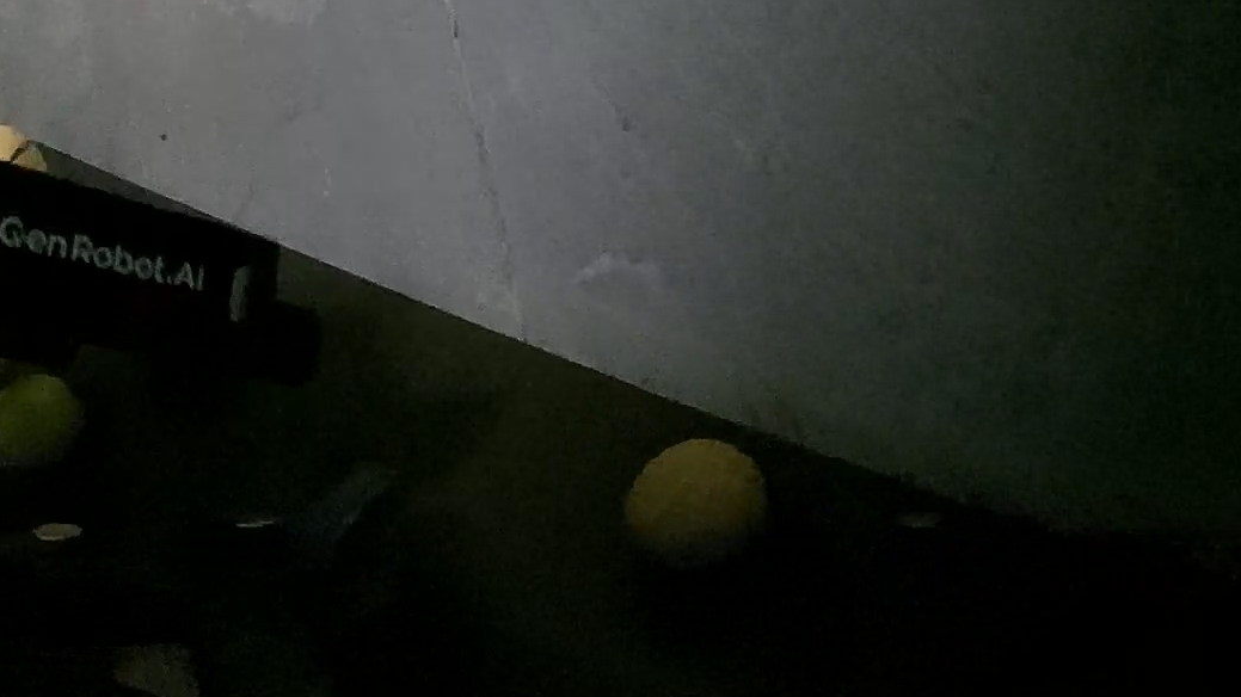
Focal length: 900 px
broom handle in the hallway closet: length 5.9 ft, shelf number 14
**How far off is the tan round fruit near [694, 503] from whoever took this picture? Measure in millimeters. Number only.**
149

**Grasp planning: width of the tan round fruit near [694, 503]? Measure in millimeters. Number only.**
26

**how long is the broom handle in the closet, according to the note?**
5.9 ft

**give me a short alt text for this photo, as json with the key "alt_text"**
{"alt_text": "a very dark scene with round yellowish and greenish objects in front of a dim grey wall"}

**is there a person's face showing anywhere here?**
no, there's no face in view.

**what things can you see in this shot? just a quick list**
round yellowish object, round greenish object, black device with lettering, small pale discs, grey wall

